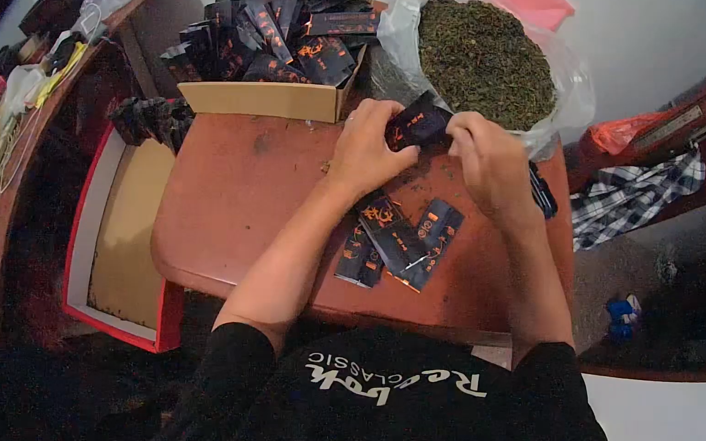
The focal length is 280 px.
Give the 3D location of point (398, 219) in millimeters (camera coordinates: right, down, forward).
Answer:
(63, -1, 390)

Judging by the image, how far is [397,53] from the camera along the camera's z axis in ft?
1.152

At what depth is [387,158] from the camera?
0.331 meters

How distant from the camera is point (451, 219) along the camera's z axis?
0.396m

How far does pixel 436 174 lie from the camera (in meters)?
0.432

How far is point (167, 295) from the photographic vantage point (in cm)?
41.2

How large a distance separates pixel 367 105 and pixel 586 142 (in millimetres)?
733

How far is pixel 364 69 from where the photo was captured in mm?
446

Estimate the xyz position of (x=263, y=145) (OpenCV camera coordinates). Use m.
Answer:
(-0.142, -0.119, 0.419)

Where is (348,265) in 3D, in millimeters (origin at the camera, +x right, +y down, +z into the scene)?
(-7, 58, 367)

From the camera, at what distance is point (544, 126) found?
38.4cm

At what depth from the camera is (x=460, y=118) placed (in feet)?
0.826

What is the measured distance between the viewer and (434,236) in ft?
1.294
